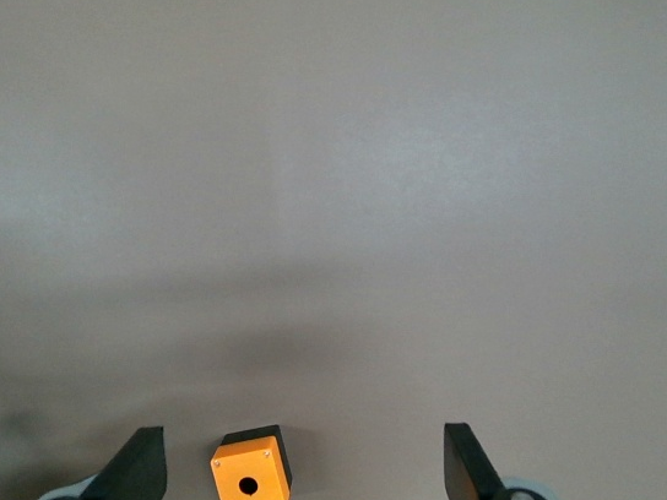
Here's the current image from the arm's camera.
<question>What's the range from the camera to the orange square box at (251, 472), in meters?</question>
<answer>It's about 0.523 m away.</answer>
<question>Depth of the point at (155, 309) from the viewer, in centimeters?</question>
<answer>It's roughly 57.3 cm from the lens.</answer>
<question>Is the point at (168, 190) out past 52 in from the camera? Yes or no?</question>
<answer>No.</answer>
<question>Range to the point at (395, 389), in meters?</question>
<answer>About 0.572 m from the camera.</answer>
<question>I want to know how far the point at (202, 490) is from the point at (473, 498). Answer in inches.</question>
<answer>It's about 22.5 in.</answer>
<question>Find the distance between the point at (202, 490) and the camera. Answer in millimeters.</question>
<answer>Roughly 591 mm.</answer>
